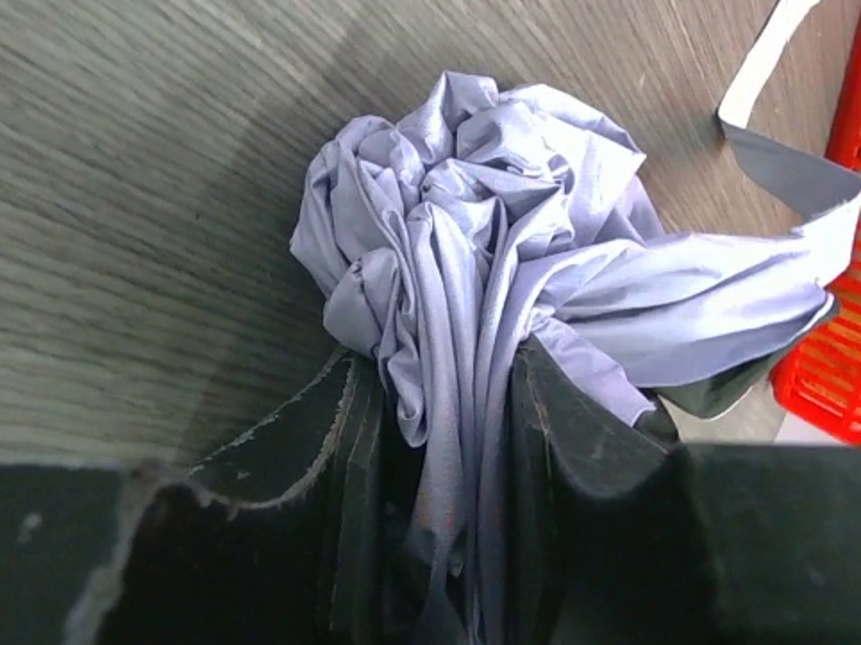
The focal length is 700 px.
The fabric seen at (486, 222) has a depth from the camera of thirteen centimetres.
